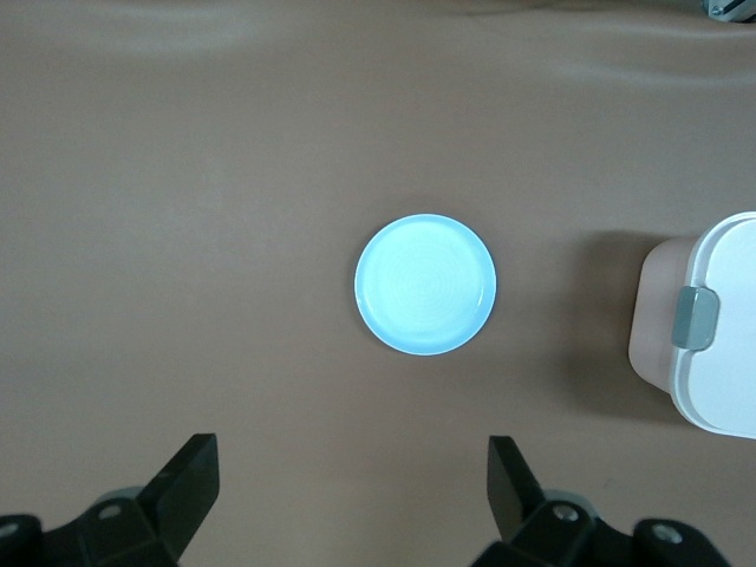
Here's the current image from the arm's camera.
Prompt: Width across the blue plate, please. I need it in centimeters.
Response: 18.8

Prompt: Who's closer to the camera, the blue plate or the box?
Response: box

